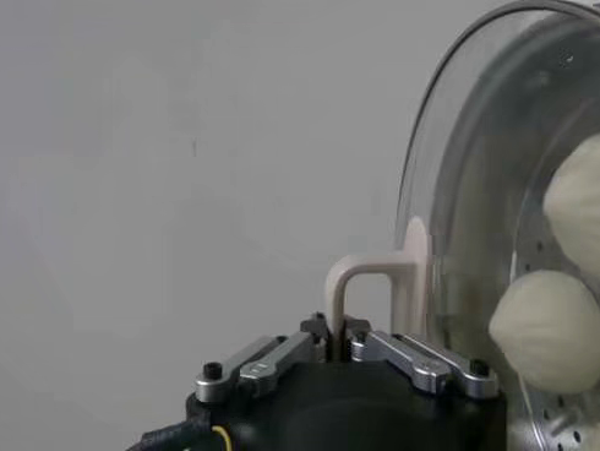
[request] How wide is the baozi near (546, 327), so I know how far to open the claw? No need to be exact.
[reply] Close to 63 millimeters.
